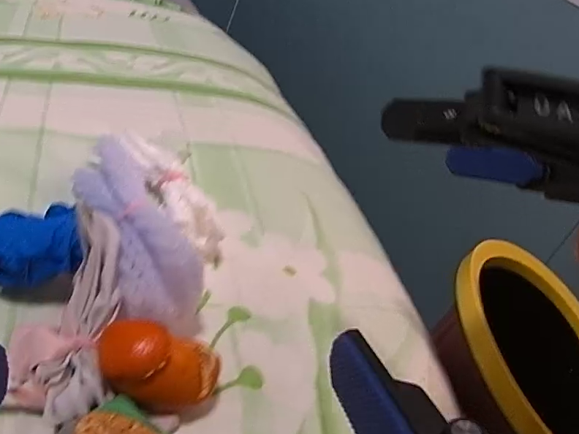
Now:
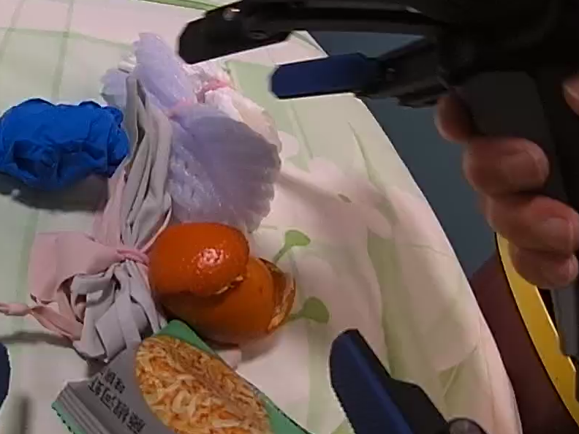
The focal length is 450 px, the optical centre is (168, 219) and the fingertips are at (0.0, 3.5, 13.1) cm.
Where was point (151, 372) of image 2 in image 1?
out of view
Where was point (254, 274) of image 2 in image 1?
[179, 357]
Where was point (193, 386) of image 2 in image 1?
out of view
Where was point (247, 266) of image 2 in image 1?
[170, 353]
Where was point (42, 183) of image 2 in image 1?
[17, 285]
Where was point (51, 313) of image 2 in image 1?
[25, 391]
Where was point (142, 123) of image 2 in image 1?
[90, 235]
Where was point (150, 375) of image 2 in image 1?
out of view
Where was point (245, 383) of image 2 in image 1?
out of view
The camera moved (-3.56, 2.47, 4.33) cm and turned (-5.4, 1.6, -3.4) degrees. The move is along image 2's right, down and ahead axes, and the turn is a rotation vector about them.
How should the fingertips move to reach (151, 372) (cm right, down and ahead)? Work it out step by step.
In image 1: out of view, so can't triangulate
Depth by eye: about 11.8 cm
Right of the camera: about -0.5 cm
Down from the camera: about 4.2 cm
From the fingertips = (right, down, depth) - fingertips = (-0.5, 4.2, 11.8) - (0.0, 3.5, 13.1) = (-0.5, 0.7, -1.3) cm
If I closed now, would that point be between the fingertips? yes
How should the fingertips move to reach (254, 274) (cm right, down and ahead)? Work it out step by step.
In image 1: (179, 357)
Lens distortion: small
Corrected for the turn = (179, 357) rotated by (5.4, -1.6, 3.4) degrees = (160, 312)
Shift in x = 160 - 254 = -94 px
Pixels from centre = 160 - 168 = -8 px
Depth = (focal length * move right - pixels from centre * move ahead) / shift = (450 * (-3.56) - (-8) * 4.33) / (-94) = (-1602 - (-34.64)) / (-94) = -1567.36 / (-94) = 16.7 cm
Right of the camera = (x - centre x) * depth / focal length = (254 - 168) * 16.7 / 450 = 3.2 cm
Down from the camera = (y - centre y) * depth / focal length = (274 - 219) * 16.7 / 450 = 2.0 cm
From the fingertips = (right, down, depth) - fingertips = (3.2, 2.0, 16.7) - (0.0, 3.5, 13.1) = (3.2, -1.5, 3.6) cm
If I closed now, would that point be between the fingertips? no
